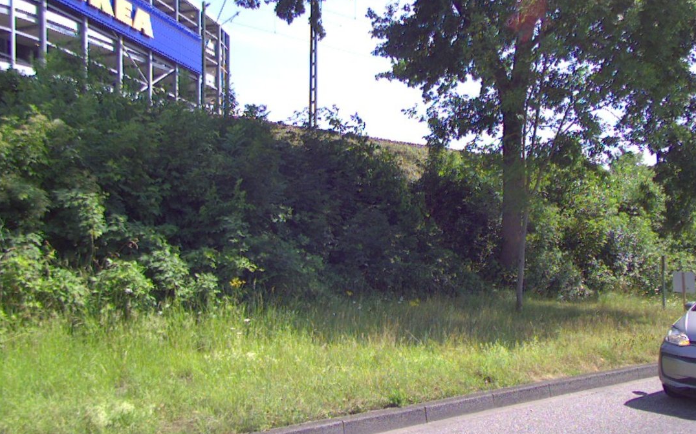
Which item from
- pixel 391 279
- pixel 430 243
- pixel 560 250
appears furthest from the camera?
pixel 560 250

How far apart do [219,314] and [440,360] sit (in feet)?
9.97

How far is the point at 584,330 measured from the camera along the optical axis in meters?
10.2

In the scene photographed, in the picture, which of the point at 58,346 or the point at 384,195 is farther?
the point at 384,195

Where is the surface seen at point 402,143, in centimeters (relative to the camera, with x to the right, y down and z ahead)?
(233, -306, 2808)

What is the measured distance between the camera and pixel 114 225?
951 cm

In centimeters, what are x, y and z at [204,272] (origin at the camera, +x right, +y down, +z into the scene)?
(-222, 83, 981)

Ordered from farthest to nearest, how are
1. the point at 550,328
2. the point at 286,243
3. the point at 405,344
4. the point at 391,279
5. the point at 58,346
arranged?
1. the point at 391,279
2. the point at 286,243
3. the point at 550,328
4. the point at 405,344
5. the point at 58,346

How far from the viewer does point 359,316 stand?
35.9 feet

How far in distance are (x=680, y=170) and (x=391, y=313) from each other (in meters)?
8.36

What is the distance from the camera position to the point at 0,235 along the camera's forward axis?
8648 mm

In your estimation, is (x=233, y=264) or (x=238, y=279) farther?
(x=238, y=279)

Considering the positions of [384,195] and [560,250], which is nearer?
[384,195]

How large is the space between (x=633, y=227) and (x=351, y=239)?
42.9 feet

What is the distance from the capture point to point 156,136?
37.5 ft

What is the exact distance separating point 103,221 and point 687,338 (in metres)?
8.00

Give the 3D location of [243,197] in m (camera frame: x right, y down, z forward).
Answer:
(-1.89, -0.33, 11.65)

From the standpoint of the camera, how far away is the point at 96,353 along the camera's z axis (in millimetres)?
6656

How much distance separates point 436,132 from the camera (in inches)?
782

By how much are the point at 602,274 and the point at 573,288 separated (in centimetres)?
200

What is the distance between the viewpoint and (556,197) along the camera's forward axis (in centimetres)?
2577

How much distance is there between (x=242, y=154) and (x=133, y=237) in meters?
3.00

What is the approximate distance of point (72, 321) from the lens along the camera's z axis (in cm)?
825
